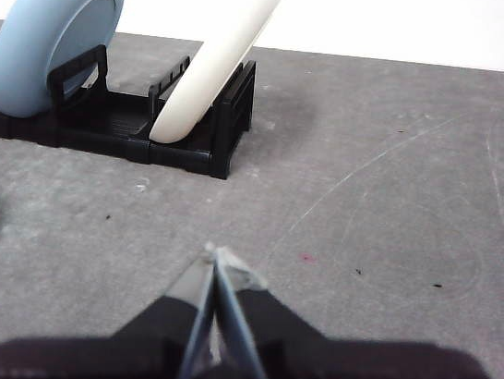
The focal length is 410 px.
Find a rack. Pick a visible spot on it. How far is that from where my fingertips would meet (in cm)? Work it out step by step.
Where the fingertips would meet: at (215, 257), depth ≈ 13.4 cm
Rack: at (101, 120), depth ≈ 47.0 cm
Forward = object depth - fingertip depth = 47.0 - 13.4 = 33.6 cm
Right of the fingertips ≈ -12.9 cm
Down from the fingertips ≈ -9.0 cm
Straight-line distance = √(forward² + right² + down²) = √(33.6² + (-12.9)² + (-9.0)²) = 37.1 cm
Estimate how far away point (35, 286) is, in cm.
27.4
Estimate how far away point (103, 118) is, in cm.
47.5
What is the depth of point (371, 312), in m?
0.265
